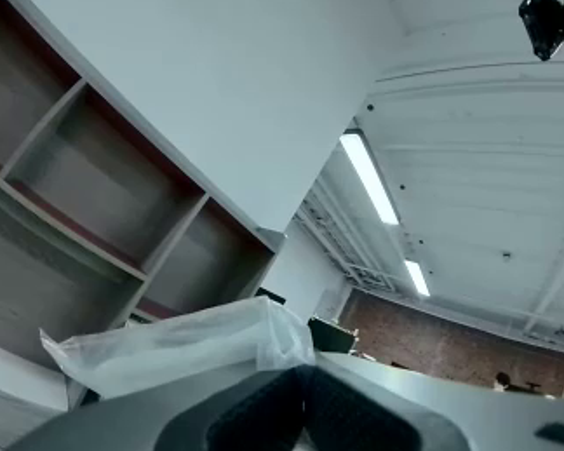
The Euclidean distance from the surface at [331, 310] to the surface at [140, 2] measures 5.41 m.
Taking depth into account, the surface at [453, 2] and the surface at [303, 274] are 4.55 m apart.
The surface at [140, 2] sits 0.46 m from the camera.
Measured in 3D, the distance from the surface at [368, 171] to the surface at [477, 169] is 1.00 m.
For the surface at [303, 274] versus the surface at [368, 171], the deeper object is the surface at [303, 274].
